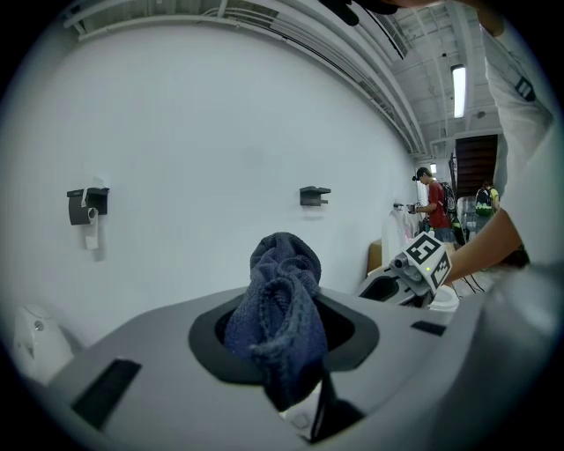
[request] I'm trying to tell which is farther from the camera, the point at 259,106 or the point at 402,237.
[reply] The point at 402,237 lies farther out.
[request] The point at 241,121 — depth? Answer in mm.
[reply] The point at 241,121 sits about 566 mm away.
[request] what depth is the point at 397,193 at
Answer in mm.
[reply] About 1675 mm from the camera.
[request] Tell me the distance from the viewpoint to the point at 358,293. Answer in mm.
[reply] 224 mm from the camera.
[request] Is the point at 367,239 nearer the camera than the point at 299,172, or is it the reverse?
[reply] The point at 299,172, by the look of it.
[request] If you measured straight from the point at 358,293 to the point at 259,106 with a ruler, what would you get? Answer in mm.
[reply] Roughly 936 mm in a straight line.
